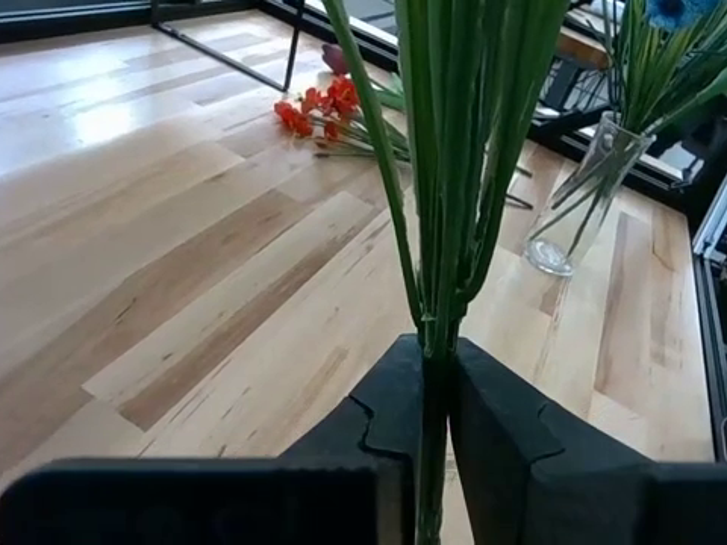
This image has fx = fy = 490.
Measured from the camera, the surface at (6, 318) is 28 centimeters away.
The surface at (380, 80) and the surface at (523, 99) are 66 centimeters apart.
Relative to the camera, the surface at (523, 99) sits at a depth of 9 centimeters.
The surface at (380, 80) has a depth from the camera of 70 centimeters.
